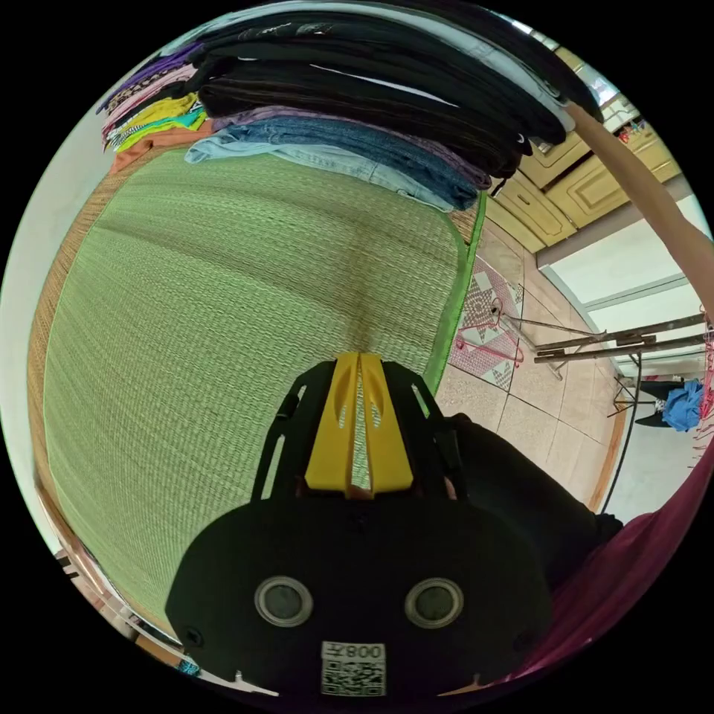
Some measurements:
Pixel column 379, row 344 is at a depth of 17 cm.
